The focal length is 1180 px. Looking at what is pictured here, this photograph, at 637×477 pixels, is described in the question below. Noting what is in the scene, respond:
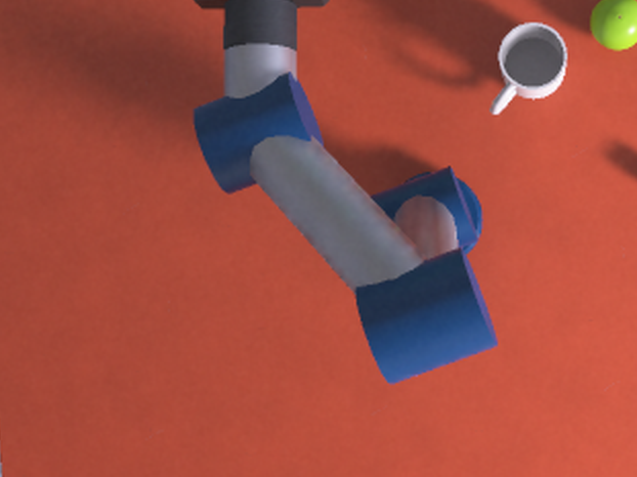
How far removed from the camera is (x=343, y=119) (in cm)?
134.8

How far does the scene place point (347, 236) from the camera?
923mm

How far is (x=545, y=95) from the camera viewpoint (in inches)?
50.99

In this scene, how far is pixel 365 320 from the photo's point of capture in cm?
88.4

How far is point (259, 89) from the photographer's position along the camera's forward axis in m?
0.985

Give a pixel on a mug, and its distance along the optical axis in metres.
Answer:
(531,64), 1.304 metres

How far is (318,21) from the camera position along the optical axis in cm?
135.2

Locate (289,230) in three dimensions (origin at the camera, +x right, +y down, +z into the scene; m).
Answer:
(-0.032, -0.010, 1.360)

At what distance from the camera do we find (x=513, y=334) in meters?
1.315

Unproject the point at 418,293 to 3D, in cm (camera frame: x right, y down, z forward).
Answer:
(7.5, 4.1, 87.9)

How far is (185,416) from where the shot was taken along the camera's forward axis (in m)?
1.385
